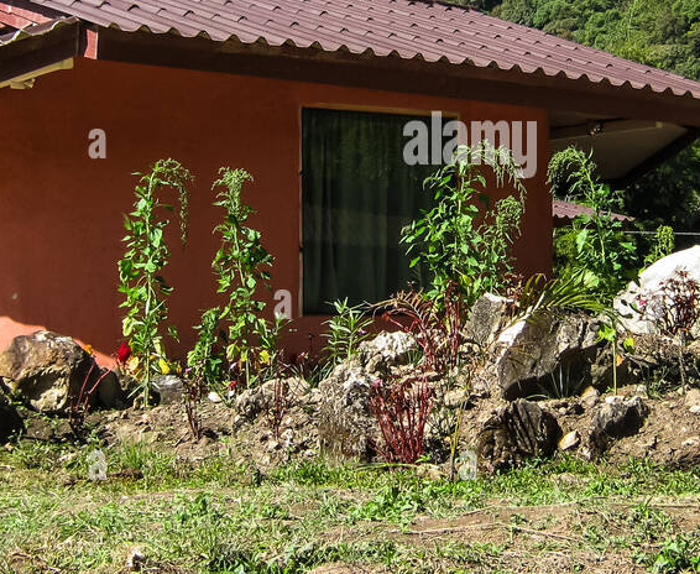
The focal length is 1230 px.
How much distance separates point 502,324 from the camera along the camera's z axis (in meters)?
7.53

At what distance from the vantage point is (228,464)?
6603mm

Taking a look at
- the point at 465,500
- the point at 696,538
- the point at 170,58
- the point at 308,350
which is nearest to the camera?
the point at 696,538

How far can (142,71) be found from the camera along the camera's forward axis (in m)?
9.01

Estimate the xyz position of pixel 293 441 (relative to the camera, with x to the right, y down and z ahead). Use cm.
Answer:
(-29, 82, 675)

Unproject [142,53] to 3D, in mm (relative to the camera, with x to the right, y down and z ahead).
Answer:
(-1286, -1458, 7776)

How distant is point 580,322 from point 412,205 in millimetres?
3012

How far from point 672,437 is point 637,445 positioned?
0.21 metres

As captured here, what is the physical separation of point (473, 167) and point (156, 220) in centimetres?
256

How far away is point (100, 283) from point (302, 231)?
1555mm

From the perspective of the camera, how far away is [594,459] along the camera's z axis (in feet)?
21.3

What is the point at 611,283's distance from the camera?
25.3ft

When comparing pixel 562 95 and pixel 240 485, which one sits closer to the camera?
pixel 240 485

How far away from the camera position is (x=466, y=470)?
6201 millimetres

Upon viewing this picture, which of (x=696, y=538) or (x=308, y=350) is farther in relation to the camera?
(x=308, y=350)

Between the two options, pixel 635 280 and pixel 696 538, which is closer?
pixel 696 538

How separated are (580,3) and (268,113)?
36.9 m

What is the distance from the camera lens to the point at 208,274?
9.05m

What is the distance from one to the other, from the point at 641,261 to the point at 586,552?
7.27 m

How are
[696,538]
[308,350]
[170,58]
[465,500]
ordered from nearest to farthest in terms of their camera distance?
1. [696,538]
2. [465,500]
3. [170,58]
4. [308,350]

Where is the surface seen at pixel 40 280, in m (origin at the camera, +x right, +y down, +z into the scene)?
(-2.27, -0.06, 9.37)

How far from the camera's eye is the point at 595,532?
4.66 meters

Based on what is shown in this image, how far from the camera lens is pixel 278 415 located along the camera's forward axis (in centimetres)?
711
